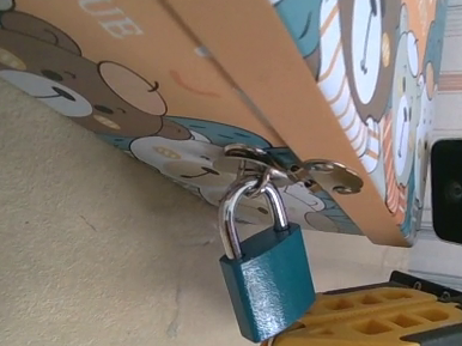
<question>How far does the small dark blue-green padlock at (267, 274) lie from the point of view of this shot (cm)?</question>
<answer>12.0cm</answer>
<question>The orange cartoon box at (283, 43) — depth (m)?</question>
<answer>0.068m</answer>
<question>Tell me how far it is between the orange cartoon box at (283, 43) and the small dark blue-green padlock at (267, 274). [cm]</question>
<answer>6.6cm</answer>
